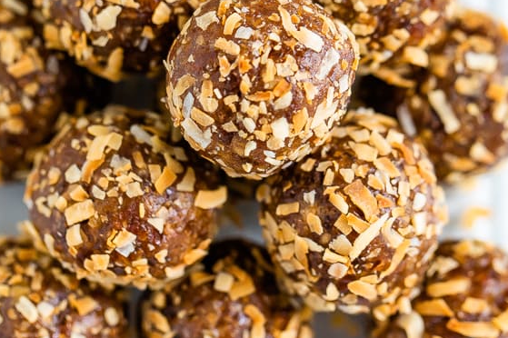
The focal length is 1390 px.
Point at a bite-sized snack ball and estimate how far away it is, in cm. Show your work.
Position in the image: (355, 220)
Endpoints: (320, 310), (392, 118)
Size in the image = √((392 − 320)² + (310 − 118)²) = 205 px
Real size ≈ 3.5 cm
Distance = focal length × real size / size in the image = 1390 × 3.5 / 205 = 23.7 cm
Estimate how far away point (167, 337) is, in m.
0.253
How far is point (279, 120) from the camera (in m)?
0.220
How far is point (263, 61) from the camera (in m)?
0.219
